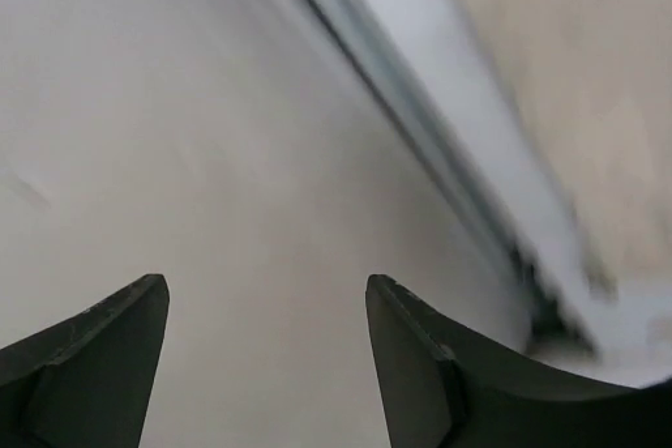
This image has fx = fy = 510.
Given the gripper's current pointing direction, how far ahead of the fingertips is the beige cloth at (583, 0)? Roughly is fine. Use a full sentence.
To be level with the beige cloth, the gripper must still advance 0.12 m.
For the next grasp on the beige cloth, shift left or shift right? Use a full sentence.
Aligning the TCP with the beige cloth requires a shift to the right.
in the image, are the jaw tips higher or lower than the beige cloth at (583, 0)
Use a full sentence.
In the image, the jaw tips appear lower than the beige cloth at (583, 0).
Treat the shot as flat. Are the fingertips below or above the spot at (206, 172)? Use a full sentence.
The fingertips appear below the spot at (206, 172) in the shot.
